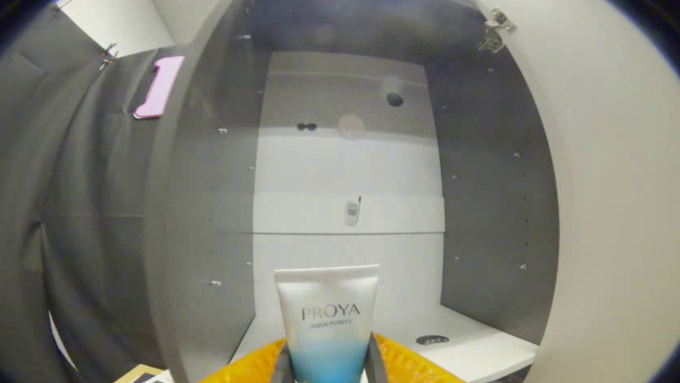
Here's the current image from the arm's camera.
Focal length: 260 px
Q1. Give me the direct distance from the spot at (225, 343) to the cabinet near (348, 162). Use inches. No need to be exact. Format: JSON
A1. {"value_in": 16}

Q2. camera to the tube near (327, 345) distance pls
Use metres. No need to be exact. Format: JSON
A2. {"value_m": 0.11}

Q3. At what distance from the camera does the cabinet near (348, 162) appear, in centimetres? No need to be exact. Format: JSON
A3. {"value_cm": 51}

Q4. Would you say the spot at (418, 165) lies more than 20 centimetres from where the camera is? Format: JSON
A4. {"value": true}

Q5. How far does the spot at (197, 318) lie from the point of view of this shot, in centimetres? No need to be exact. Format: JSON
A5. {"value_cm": 18}

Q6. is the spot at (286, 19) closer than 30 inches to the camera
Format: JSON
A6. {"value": true}

